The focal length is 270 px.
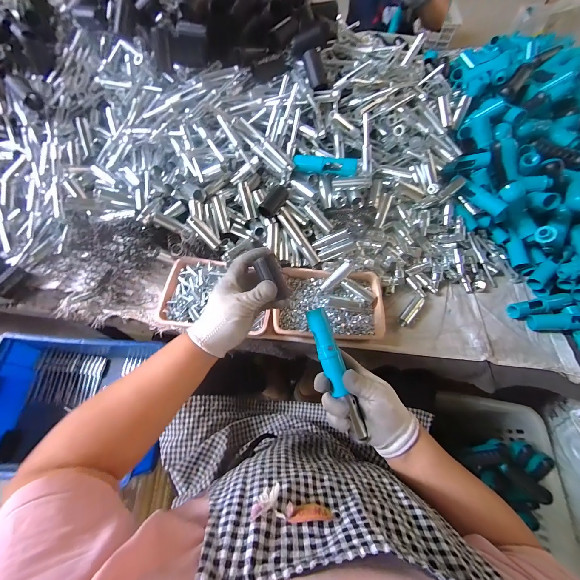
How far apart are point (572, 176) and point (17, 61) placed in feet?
3.855

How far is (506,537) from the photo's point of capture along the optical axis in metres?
0.311

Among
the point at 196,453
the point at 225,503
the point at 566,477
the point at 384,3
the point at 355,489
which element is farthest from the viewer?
the point at 384,3

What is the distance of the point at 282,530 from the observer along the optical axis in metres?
0.221

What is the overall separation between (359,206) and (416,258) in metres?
0.191

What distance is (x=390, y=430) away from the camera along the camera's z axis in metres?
0.342

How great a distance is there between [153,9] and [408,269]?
2.468ft

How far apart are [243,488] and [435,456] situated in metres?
0.249

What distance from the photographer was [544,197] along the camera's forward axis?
1.727 feet

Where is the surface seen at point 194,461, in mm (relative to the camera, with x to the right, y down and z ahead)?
(-177, 320, 504)

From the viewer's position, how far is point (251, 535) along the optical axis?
20.9 cm

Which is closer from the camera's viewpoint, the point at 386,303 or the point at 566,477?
the point at 386,303

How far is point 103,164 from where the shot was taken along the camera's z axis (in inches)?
22.07

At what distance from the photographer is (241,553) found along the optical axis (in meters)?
0.197

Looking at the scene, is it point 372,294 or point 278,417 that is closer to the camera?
point 372,294

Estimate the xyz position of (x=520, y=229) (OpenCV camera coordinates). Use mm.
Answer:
(501, -131, 586)

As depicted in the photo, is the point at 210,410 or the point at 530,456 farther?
the point at 530,456

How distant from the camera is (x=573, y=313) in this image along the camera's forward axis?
54.2cm

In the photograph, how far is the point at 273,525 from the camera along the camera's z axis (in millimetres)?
223

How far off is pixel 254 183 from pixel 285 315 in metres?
0.276

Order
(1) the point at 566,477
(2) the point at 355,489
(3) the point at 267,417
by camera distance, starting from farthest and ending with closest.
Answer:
(1) the point at 566,477 > (3) the point at 267,417 > (2) the point at 355,489

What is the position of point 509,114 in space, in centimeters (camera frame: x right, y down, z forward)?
(45.4, -36.3, 55.9)

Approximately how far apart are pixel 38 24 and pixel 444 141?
0.843 meters
